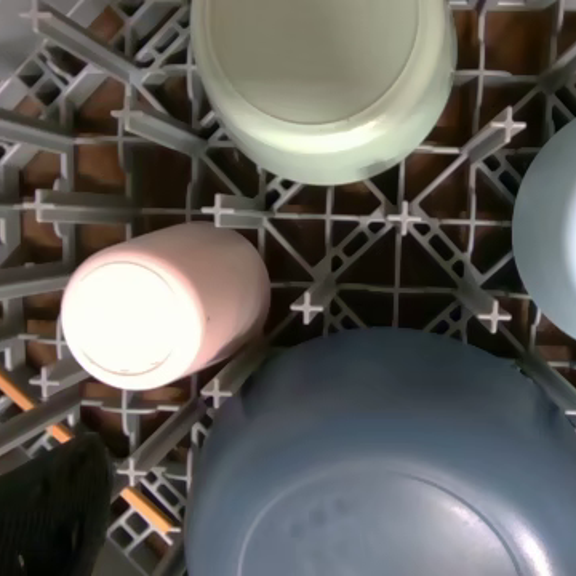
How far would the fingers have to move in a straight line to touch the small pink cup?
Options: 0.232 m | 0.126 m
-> 0.126 m
